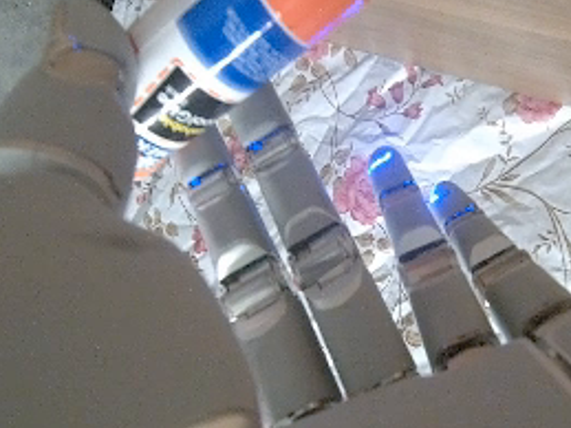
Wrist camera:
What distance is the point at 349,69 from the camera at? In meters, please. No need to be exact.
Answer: 0.62 m
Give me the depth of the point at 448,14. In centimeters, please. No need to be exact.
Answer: 38 cm
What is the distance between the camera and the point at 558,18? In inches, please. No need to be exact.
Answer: 12 in
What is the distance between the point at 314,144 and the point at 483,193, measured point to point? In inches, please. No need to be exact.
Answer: 9 in
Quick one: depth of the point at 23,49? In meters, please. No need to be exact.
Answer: 0.85 m
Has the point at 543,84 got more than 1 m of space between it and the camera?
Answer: nope
